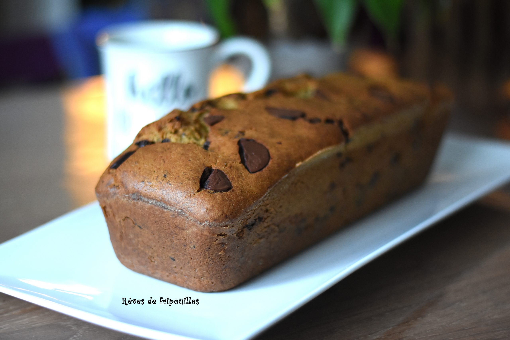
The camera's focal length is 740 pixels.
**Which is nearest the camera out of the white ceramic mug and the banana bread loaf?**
banana bread loaf

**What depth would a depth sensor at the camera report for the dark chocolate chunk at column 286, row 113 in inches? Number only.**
18.1

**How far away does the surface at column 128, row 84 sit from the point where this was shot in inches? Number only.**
21.5

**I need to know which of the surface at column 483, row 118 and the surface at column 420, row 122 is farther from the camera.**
surface at column 483, row 118

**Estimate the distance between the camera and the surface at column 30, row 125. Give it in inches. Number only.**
28.4

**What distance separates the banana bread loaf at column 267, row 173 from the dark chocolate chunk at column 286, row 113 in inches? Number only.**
2.3

